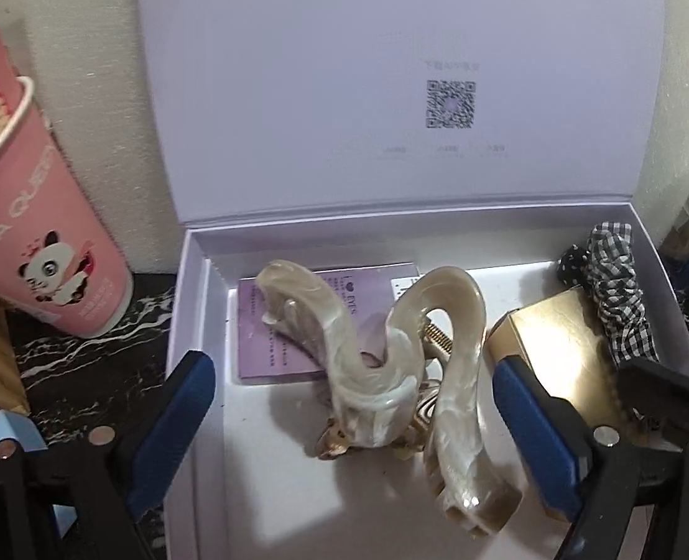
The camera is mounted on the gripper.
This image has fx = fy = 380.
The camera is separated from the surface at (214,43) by 11 cm.
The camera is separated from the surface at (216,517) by 13 cm.
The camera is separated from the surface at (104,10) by 10 cm.
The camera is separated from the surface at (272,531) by 14 cm.
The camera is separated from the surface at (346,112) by 13 cm.
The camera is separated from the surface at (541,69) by 12 cm.
